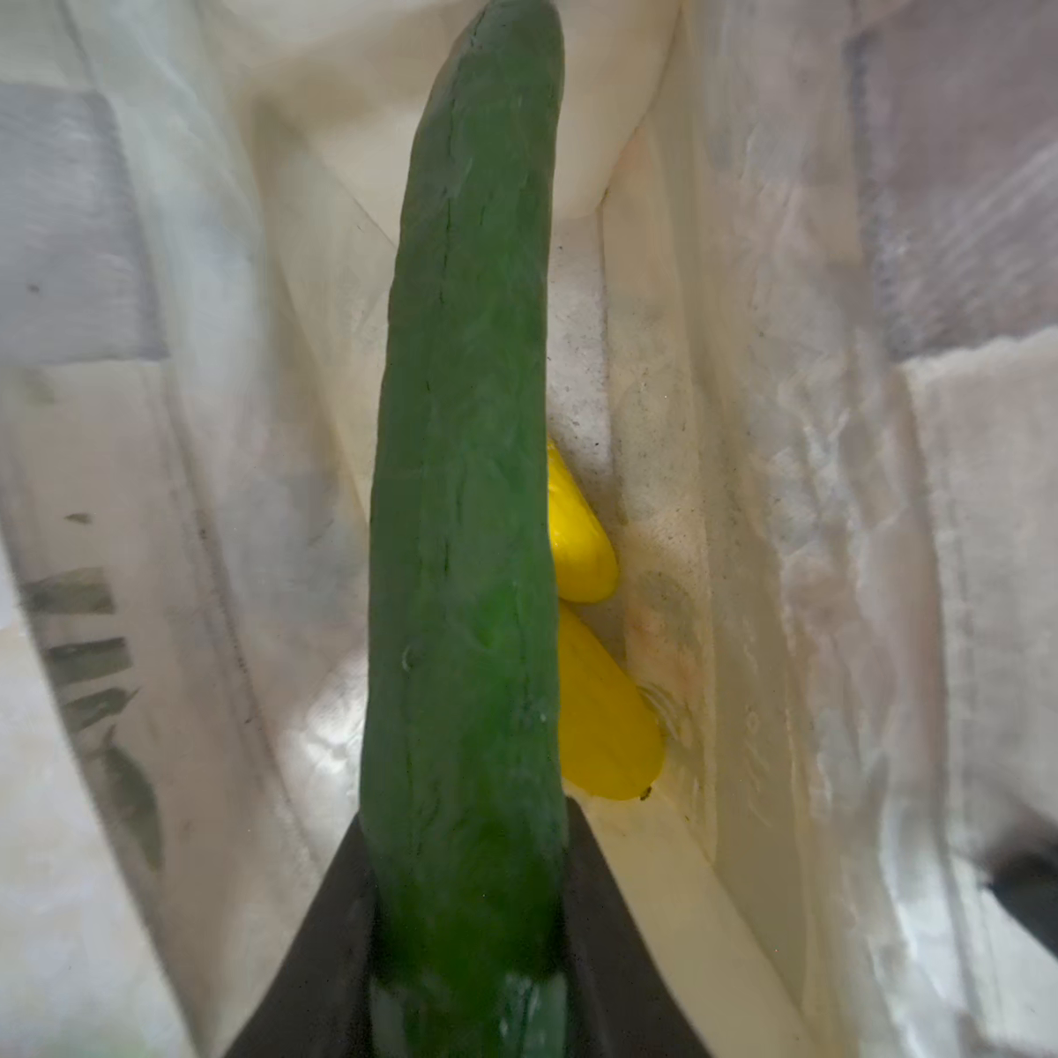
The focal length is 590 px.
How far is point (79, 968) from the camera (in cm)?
30.2
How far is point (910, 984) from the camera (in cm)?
10.4
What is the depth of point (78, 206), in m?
0.089
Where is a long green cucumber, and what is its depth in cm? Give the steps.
Location: (463, 802)
Endpoints: (371, 529), (546, 529)
Size in the image = 546 - 371 = 175 px
Real size ≈ 2.2 cm
Distance = focal length × real size / size in the image = 590 × 2.2 / 175 = 7.4 cm
